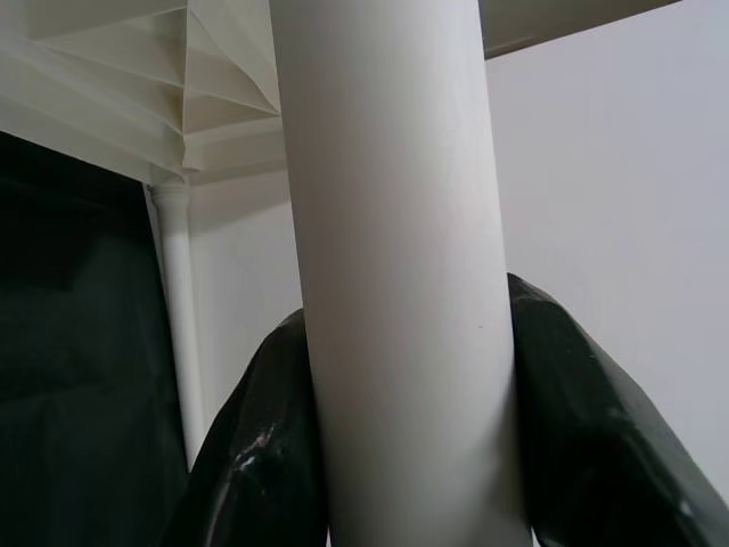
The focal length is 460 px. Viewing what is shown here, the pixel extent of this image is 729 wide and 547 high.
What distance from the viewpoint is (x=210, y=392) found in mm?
609

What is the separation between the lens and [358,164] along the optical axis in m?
0.063

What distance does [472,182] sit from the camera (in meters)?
0.066

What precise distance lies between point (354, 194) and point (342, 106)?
12 mm

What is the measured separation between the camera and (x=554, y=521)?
0.061 m

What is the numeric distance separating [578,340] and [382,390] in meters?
0.029

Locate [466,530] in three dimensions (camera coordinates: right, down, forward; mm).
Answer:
(14, 37, 63)

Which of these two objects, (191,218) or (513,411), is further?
(191,218)

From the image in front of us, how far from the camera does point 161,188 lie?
596mm

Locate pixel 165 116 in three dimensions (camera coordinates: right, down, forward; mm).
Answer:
(-184, -138, 425)

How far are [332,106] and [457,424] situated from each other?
47 mm

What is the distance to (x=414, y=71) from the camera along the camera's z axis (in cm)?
6.2

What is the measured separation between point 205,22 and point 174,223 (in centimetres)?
37.7

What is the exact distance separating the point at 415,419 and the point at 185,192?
61.8 cm

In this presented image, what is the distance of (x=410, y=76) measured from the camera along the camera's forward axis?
0.205 feet

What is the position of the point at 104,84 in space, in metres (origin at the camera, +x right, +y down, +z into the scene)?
(-0.205, -0.142, 0.359)

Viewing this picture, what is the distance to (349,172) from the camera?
6.3 cm

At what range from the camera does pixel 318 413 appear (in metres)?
0.069

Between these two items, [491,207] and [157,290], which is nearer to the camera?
[491,207]

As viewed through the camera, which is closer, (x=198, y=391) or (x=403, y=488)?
(x=403, y=488)
